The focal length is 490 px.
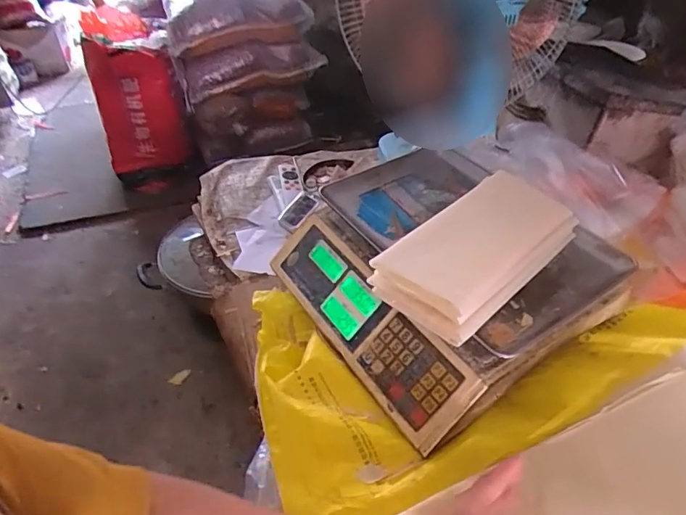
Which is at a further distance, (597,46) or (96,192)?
(96,192)

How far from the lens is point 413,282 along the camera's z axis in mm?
475

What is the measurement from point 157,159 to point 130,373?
77.0cm

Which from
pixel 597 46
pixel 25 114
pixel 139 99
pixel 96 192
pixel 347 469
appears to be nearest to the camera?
pixel 347 469

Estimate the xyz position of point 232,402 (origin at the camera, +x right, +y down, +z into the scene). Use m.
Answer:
(-0.249, 0.326, 1.095)

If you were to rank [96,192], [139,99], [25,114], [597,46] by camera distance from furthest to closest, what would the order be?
[25,114]
[96,192]
[139,99]
[597,46]

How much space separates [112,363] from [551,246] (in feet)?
3.48

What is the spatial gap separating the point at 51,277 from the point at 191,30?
850mm

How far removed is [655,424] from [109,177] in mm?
1946

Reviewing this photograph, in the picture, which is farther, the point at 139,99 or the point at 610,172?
the point at 139,99

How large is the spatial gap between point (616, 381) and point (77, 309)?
4.184ft

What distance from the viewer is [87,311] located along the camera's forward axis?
51.64 inches

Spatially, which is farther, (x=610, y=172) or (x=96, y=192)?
(x=96, y=192)

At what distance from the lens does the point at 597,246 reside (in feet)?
1.90

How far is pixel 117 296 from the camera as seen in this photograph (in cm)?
135.6

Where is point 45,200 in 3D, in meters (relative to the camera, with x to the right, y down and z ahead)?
(-1.030, -0.197, 1.681)

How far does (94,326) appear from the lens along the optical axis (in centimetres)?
126.8

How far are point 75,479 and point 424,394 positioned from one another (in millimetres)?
321

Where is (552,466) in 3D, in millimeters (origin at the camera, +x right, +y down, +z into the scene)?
(198, 197, 458)

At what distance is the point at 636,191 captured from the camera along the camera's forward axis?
0.76m

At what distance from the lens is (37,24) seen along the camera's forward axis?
89.82 inches

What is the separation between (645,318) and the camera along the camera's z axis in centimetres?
61.9

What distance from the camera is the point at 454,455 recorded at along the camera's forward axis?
486 millimetres
